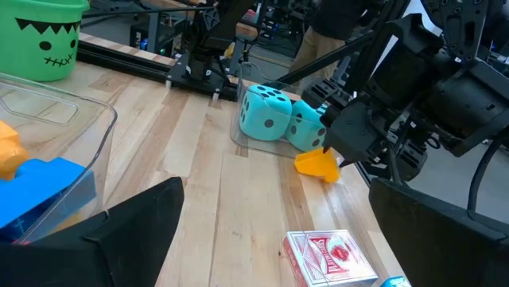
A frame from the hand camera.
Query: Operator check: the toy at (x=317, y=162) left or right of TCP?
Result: Right.
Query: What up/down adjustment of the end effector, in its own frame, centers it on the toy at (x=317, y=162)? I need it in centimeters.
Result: 11.8 cm down.
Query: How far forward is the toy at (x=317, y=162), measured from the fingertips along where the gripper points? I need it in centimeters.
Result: Approximately 30.2 cm.
